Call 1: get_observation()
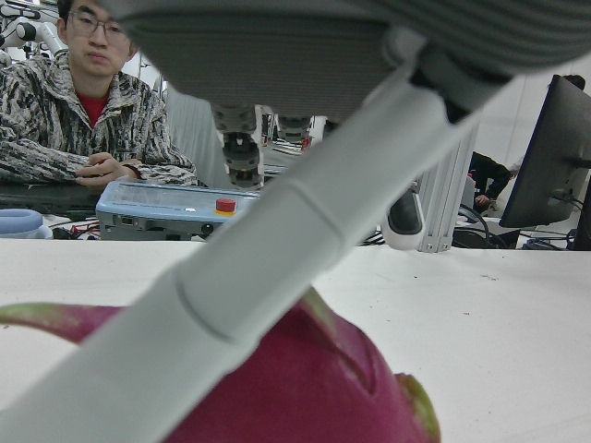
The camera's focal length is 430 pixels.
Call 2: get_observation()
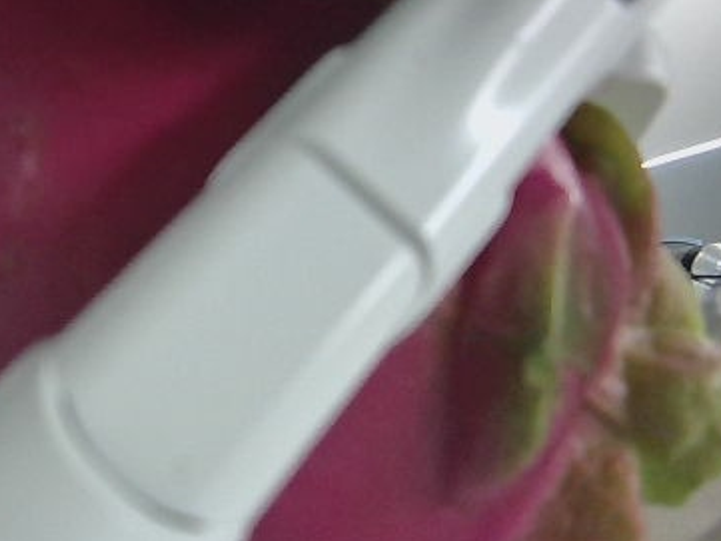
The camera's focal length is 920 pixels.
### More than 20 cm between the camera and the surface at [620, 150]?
no

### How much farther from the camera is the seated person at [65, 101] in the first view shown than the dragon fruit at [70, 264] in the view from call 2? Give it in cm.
98.2 cm

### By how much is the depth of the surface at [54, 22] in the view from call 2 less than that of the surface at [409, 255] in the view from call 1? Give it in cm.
54.0 cm

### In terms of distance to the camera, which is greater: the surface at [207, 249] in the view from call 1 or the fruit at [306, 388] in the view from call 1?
the fruit at [306, 388] in the view from call 1

